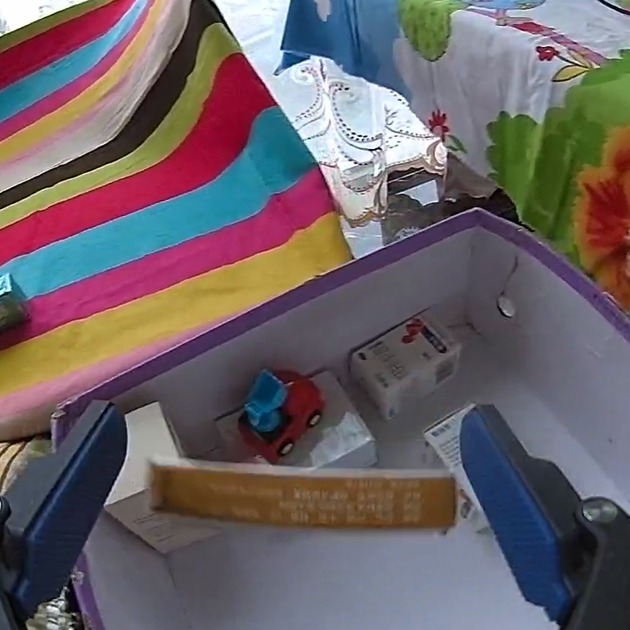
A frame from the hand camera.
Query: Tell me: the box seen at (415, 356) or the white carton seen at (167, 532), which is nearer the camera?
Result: the white carton
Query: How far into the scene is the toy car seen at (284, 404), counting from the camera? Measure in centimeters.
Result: about 29.1 cm
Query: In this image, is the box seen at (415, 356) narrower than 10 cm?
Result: yes
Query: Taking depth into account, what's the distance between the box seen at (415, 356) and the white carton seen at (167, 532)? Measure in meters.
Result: about 0.198 m
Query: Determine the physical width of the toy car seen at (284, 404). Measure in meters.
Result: about 0.056 m
